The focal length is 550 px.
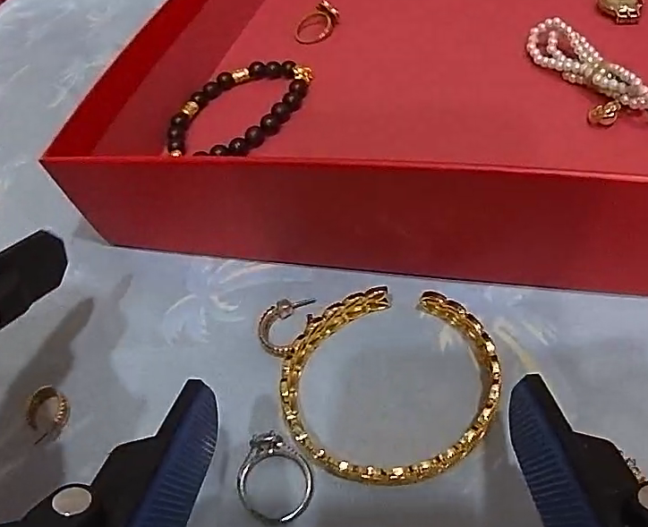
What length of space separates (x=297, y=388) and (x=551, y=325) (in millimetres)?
74

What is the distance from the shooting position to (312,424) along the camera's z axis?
0.15 m

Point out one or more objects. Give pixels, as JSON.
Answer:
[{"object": "gold ring", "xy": [316, 22]}, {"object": "gold chain bangle", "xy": [396, 385]}, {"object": "small hoop earring", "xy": [280, 327]}, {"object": "silver ring", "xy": [276, 488]}, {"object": "dark bead bracelet", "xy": [240, 107]}, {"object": "pearl strand", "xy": [593, 72]}]

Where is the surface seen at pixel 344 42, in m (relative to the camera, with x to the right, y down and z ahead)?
(0.009, -0.106, 0.251)

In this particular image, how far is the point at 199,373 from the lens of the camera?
6.52 inches

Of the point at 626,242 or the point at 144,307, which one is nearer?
the point at 626,242

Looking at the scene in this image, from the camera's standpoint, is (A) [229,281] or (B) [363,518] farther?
(A) [229,281]

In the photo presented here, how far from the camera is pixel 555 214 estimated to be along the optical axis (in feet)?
0.41

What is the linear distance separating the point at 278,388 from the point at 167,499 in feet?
0.23

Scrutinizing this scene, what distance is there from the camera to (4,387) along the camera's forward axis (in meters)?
0.18

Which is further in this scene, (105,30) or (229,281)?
(105,30)

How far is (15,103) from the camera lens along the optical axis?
32.2 cm

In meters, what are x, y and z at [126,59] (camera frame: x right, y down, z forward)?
(-0.082, -0.082, 0.206)

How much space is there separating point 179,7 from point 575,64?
17.6 centimetres

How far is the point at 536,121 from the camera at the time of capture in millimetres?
192

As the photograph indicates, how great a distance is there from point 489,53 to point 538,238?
12.2 cm

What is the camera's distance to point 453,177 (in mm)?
125

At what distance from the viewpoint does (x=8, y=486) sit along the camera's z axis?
15.6cm
